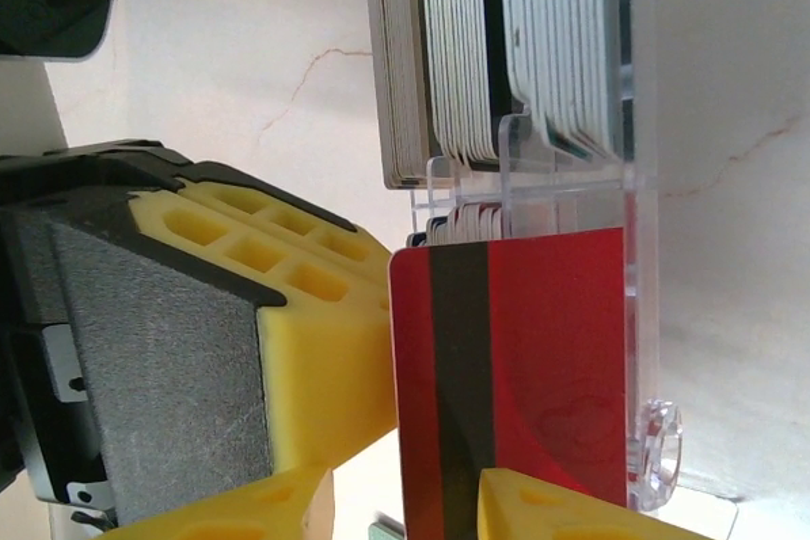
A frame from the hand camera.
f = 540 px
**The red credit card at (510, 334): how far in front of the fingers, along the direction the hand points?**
Roughly 6 mm ahead of the tips.

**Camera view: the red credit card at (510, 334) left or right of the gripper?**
Easy: right.

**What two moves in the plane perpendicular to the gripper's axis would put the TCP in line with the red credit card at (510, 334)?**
Move 17 mm right and 29 mm up.

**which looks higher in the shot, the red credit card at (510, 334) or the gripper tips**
The red credit card at (510, 334) is higher in the shot.

